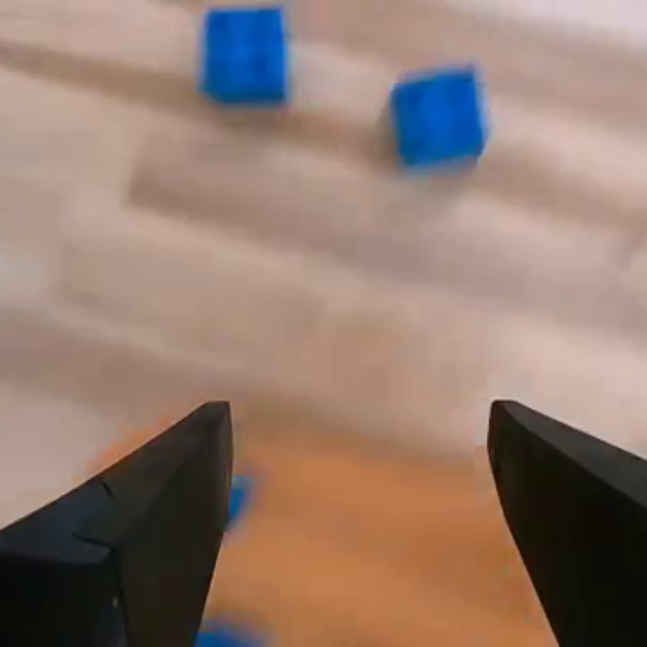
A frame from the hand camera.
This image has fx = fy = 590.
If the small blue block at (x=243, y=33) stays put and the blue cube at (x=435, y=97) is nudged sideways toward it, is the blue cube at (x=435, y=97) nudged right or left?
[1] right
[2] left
[2]
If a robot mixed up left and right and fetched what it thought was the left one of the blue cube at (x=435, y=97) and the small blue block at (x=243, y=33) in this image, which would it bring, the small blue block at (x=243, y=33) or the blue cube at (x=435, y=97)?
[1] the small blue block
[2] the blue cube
[2]
